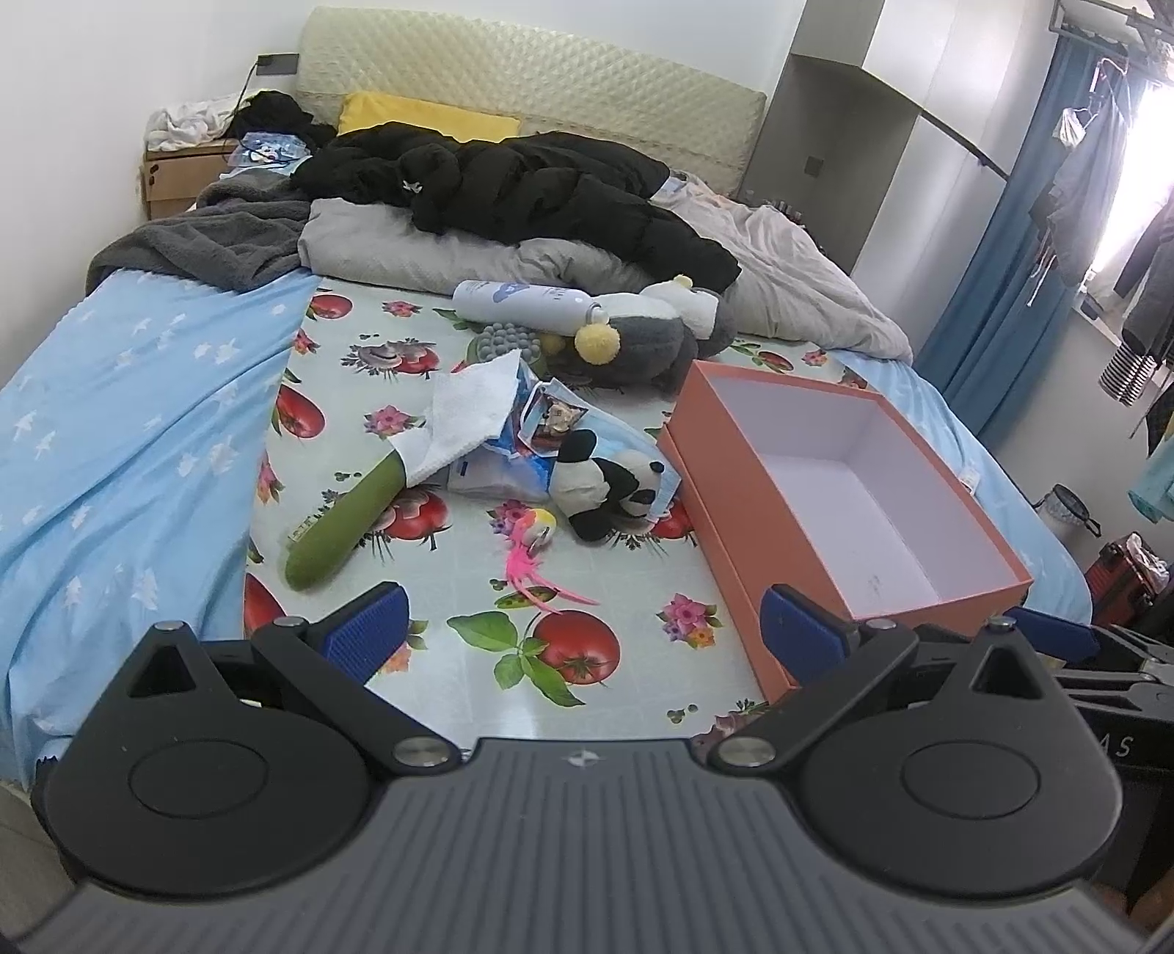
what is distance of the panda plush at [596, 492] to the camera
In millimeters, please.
Approximately 507 millimeters.
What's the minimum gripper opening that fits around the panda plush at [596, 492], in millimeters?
Approximately 104 millimeters.
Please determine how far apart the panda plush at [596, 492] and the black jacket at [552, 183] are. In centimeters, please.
Approximately 62.2 centimeters.
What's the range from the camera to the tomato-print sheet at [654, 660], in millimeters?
Approximately 424 millimeters.
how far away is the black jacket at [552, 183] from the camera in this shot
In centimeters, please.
Approximately 86.0 centimeters.
